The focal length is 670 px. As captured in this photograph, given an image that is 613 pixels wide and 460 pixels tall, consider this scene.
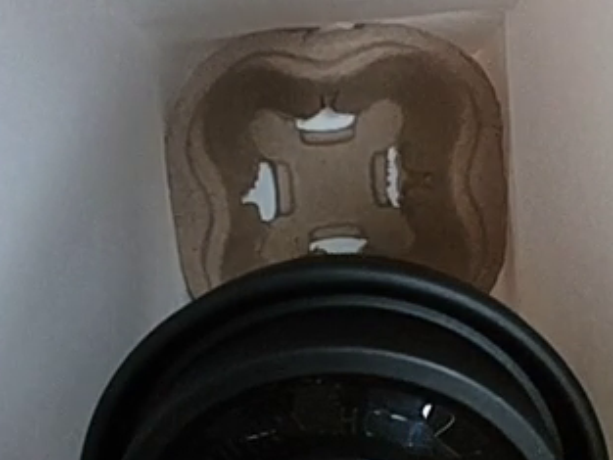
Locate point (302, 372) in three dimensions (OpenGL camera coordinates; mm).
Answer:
(-1, -18, -83)

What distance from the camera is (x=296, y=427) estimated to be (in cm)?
8.4

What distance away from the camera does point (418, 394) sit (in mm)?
82

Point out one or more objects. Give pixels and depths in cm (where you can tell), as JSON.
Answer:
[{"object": "carrier", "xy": [335, 167]}, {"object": "black lid", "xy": [341, 453], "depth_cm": 8.4}]

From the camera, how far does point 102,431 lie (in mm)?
96

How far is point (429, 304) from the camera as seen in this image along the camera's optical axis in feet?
0.30

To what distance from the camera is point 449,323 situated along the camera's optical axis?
0.09 meters

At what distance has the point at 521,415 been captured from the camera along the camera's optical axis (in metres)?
0.08

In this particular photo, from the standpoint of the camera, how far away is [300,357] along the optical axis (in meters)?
0.08

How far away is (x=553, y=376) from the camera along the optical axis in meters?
0.09
